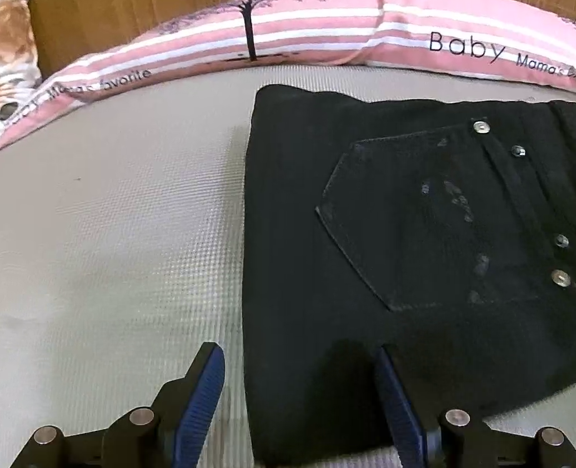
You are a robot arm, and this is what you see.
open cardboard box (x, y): Not in view
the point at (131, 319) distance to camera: 177 mm
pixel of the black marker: Can't see any black marker
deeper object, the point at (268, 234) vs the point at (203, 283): The point at (203, 283)
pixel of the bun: Not in frame
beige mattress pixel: (74, 247)
